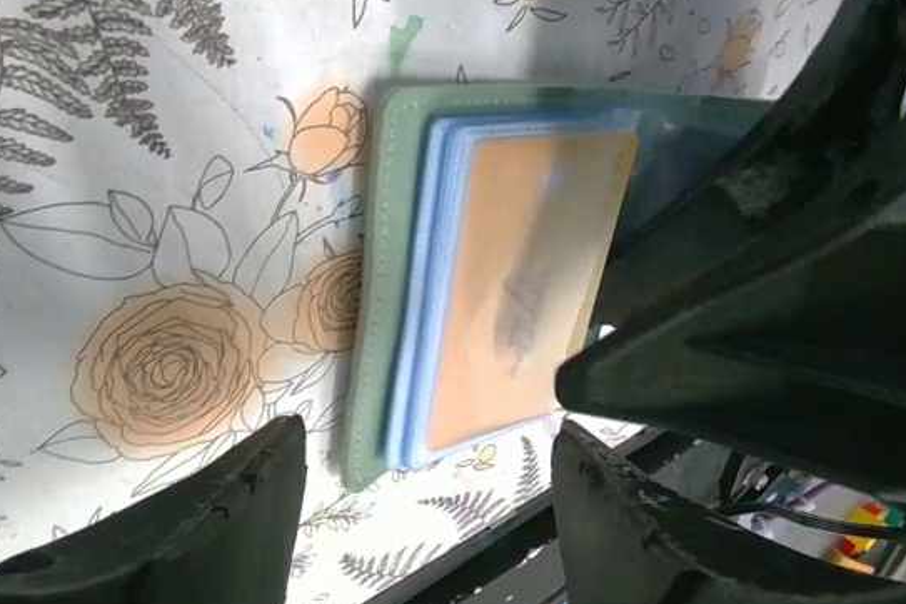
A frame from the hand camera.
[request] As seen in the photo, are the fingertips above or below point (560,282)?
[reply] below
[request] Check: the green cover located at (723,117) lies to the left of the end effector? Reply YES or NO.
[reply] NO
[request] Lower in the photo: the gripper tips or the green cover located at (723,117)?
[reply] the gripper tips
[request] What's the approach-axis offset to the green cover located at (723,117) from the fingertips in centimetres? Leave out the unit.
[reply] 9.8
